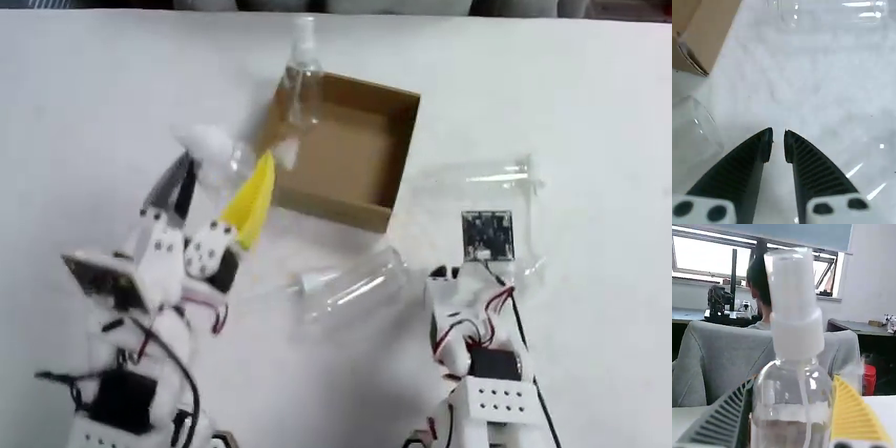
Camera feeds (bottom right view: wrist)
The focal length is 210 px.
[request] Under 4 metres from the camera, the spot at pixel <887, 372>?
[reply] Yes
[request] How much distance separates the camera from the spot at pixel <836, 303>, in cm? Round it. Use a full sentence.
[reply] Seen from the camera, the spot at pixel <836, 303> lies at a depth of 279 centimetres.
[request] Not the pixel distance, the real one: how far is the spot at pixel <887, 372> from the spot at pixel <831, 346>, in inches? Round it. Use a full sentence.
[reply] The spot at pixel <887, 372> and the spot at pixel <831, 346> are 81 inches apart.
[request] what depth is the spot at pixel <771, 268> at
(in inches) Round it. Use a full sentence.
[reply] In camera coordinates, the spot at pixel <771, 268> has a depth of 3 inches.
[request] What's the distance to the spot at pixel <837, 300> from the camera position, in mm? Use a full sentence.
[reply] The spot at pixel <837, 300> is at a depth of 2791 millimetres.
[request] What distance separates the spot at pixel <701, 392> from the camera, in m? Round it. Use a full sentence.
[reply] The spot at pixel <701, 392> appears at a camera distance of 0.52 metres.
